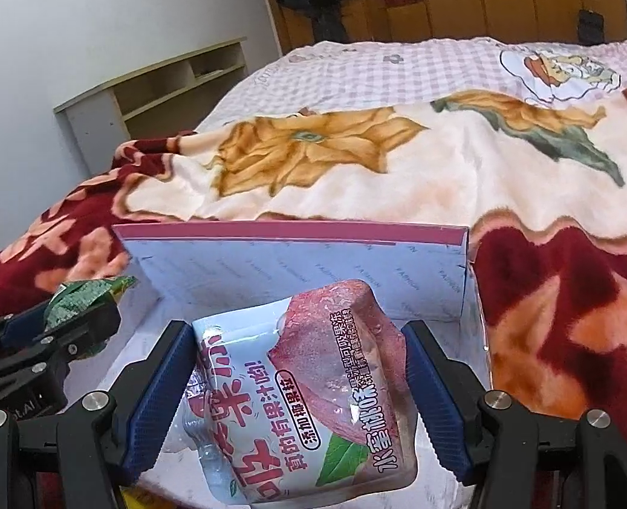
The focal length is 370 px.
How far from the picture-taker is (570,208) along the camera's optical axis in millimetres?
301

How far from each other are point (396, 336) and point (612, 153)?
0.491 m

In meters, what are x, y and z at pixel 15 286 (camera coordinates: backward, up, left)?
(-0.347, -0.047, 0.363)

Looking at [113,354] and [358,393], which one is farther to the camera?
[113,354]

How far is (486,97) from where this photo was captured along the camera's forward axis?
54.4cm

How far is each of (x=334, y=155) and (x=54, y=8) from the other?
1.693 meters

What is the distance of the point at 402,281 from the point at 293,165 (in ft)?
1.190

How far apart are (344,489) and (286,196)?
37.4 centimetres

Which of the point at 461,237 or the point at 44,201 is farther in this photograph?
the point at 44,201

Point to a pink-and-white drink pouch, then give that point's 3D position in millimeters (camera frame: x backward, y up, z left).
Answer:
(305,404), at (-103, -44, 2)

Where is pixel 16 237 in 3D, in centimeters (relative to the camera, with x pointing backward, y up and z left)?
(-116.3, 4.9, 120.9)

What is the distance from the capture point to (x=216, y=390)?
0.104 m

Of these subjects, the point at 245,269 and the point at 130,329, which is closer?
the point at 245,269

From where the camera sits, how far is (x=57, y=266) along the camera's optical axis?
1.289ft

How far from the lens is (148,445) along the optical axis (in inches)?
2.75

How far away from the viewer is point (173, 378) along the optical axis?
0.301ft

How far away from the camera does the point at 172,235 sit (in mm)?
272

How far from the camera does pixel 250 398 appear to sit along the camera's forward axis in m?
0.104
